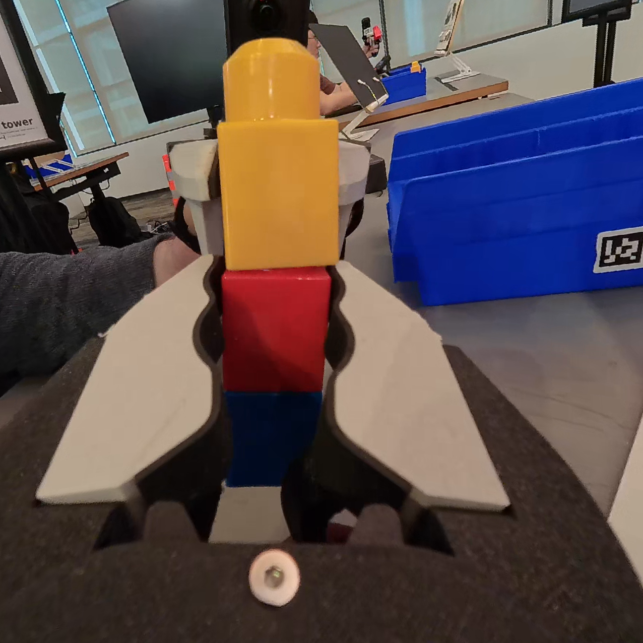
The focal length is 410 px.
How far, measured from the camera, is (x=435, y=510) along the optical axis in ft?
0.215

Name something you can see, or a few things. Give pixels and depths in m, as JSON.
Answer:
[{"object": "blue block", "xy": [272, 437], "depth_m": 0.135}, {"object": "orange block", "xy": [277, 191], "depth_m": 0.106}, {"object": "blue bin", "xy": [573, 180], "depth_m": 0.258}, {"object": "red block", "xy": [274, 327], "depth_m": 0.118}]

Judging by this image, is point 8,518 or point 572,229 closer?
point 8,518

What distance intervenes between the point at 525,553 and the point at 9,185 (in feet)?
2.854

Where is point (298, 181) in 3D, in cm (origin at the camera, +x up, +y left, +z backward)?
(3.8, 0.7, -10.6)

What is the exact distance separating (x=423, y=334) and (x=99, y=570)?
0.076m

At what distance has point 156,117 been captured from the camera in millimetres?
3579

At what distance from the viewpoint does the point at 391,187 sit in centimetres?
45.1

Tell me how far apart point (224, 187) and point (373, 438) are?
0.239 ft

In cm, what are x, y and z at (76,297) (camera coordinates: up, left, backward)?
(2.0, 19.7, -29.9)

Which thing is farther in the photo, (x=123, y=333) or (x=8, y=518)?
(x=123, y=333)

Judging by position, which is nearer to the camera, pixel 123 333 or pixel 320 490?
pixel 123 333

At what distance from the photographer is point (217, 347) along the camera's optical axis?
105 millimetres

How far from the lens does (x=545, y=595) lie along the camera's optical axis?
5.8 centimetres

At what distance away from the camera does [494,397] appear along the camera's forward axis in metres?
0.085

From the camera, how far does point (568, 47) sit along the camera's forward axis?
4.095 m

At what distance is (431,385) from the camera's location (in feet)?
0.280

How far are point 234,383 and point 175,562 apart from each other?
76 millimetres
